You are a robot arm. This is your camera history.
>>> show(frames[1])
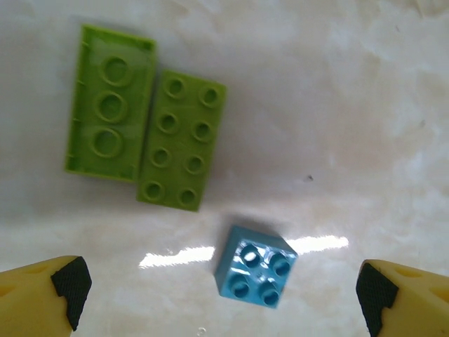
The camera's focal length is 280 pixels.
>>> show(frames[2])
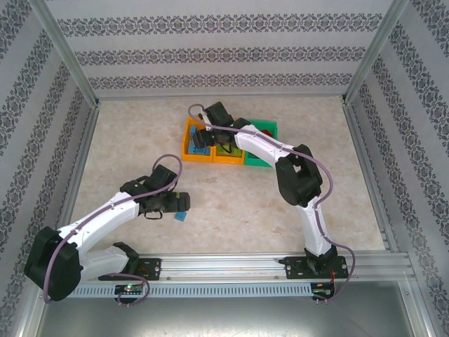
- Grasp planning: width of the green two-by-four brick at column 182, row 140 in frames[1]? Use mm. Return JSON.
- {"estimate_mm": 32}
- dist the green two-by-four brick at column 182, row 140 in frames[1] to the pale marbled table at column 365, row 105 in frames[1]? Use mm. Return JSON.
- {"estimate_mm": 104}
